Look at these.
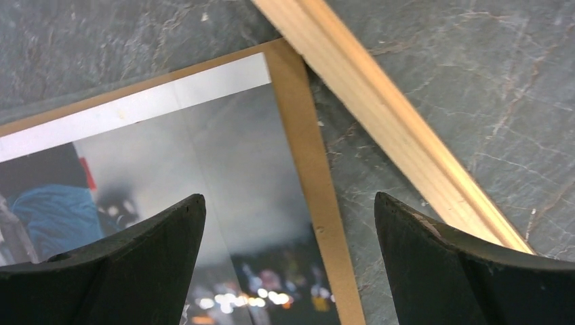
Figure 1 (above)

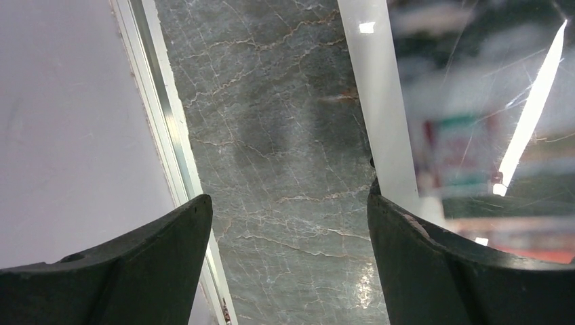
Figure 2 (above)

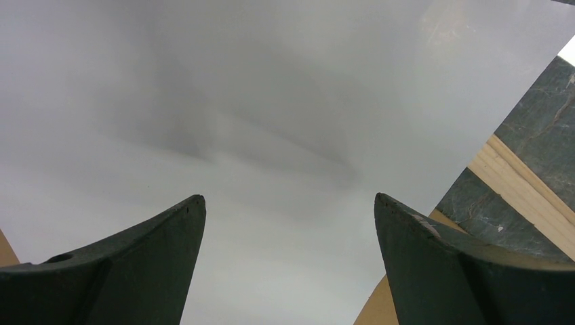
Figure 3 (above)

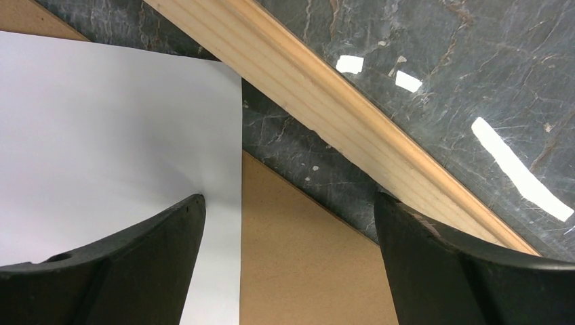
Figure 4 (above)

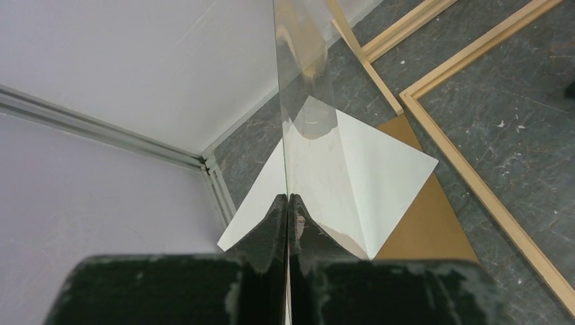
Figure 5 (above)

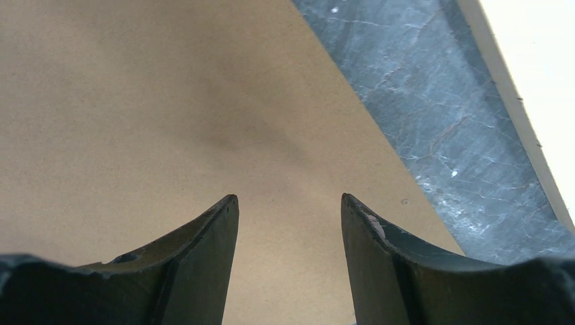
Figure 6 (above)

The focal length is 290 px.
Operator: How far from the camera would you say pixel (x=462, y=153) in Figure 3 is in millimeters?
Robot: 146 millimeters
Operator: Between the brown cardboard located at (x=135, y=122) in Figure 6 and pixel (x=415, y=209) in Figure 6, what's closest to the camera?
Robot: The brown cardboard located at (x=135, y=122) in Figure 6
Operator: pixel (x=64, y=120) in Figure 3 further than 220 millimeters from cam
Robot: No
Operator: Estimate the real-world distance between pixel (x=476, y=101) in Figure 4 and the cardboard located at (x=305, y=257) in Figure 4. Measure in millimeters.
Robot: 118 millimeters
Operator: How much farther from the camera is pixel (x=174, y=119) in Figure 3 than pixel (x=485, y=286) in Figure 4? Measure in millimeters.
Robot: 103 millimeters
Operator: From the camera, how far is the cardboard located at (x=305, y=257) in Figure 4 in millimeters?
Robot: 173 millimeters
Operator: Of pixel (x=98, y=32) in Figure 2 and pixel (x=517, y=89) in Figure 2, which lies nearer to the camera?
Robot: Pixel (x=517, y=89) in Figure 2
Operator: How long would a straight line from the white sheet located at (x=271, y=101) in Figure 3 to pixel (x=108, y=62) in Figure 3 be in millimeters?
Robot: 86 millimeters
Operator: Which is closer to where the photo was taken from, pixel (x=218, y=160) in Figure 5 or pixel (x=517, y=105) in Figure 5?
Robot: Pixel (x=517, y=105) in Figure 5
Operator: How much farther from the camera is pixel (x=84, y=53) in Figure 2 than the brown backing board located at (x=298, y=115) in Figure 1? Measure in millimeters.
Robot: 31 millimeters
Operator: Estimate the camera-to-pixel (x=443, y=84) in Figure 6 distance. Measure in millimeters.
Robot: 163 millimeters
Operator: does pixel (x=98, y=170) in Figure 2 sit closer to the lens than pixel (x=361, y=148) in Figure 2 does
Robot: No
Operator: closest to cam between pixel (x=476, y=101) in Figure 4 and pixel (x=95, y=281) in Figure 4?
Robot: Pixel (x=95, y=281) in Figure 4
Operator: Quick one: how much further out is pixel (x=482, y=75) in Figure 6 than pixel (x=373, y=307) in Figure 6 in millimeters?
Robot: 71 millimeters
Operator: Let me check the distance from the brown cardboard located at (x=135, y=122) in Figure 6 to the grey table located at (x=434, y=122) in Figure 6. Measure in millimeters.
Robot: 177 millimeters
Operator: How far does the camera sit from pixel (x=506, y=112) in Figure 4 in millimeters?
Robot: 124 millimeters
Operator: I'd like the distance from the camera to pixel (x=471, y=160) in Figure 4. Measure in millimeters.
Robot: 137 millimeters
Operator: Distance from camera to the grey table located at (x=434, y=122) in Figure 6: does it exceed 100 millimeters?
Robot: Yes
